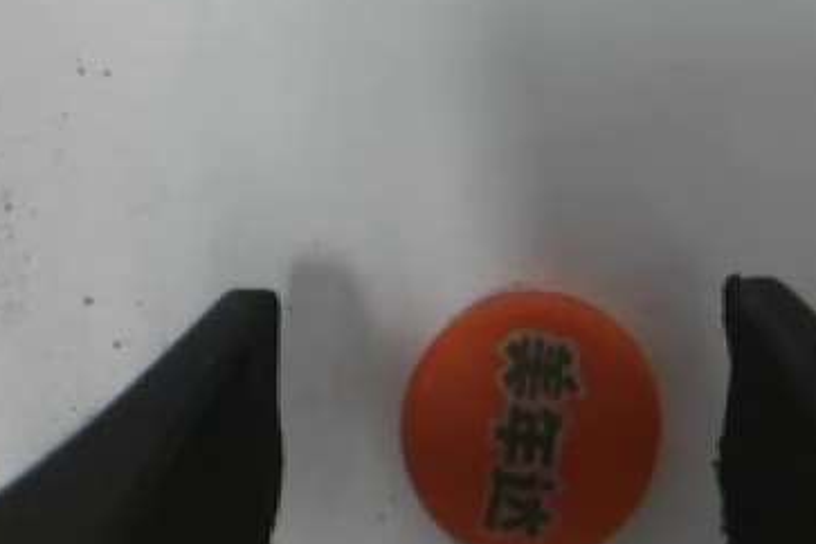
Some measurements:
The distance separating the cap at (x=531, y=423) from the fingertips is 0.7 cm.
